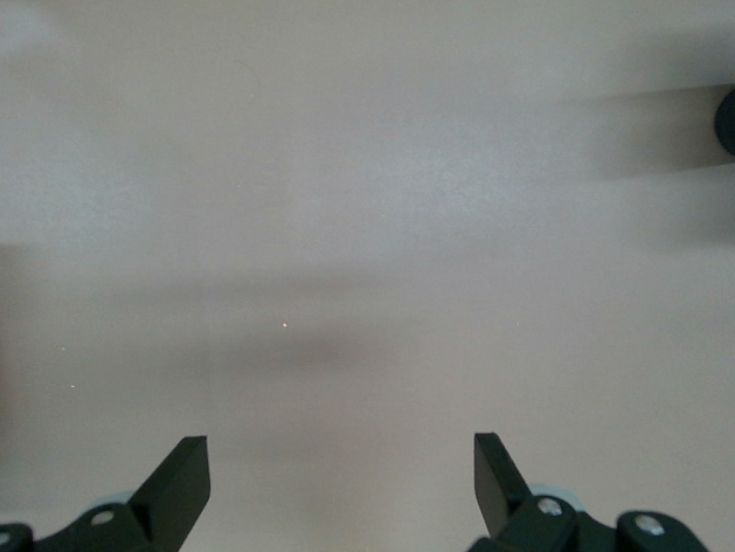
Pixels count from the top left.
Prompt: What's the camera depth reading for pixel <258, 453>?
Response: approximately 63.4 centimetres

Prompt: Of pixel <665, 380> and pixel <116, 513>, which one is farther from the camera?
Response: pixel <665, 380>

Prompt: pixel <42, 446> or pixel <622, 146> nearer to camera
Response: pixel <622, 146>

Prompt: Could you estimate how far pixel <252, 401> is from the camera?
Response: approximately 62.5 centimetres

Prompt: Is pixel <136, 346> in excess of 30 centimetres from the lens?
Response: yes

